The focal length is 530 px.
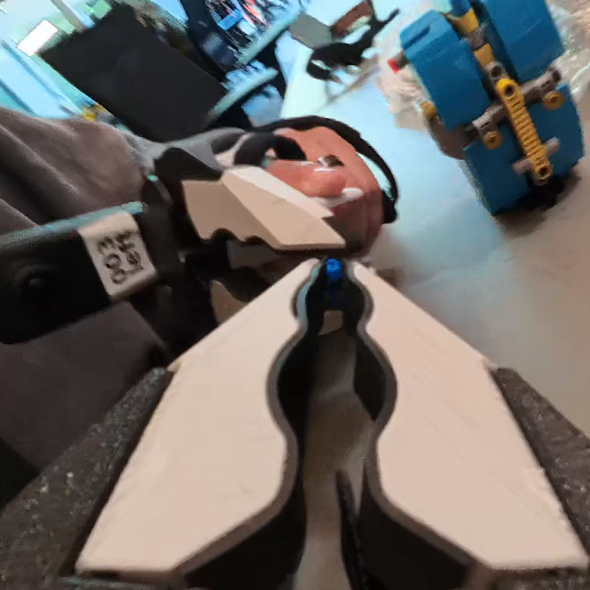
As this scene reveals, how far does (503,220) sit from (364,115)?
332mm

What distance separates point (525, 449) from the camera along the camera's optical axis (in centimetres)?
7.5

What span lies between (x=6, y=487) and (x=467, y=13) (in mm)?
325

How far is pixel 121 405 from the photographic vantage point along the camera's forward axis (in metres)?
0.090

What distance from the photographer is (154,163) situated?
244 mm

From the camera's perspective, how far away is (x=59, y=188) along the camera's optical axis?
38.2 centimetres

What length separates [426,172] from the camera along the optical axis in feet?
1.345

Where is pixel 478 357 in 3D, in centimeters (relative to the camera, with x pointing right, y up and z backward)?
(3.5, -1.2, -9.4)

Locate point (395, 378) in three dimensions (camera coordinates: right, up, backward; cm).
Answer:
(1.9, -1.5, -9.1)

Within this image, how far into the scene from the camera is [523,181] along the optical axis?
284 millimetres

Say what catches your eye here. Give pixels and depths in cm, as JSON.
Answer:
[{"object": "blue brick model", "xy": [491, 88], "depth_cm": 25.6}, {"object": "small blue pin", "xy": [332, 272], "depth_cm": 13.7}]

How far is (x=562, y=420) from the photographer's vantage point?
8.0 centimetres

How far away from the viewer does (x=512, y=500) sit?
0.222 ft

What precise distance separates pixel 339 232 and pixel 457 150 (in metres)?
0.160
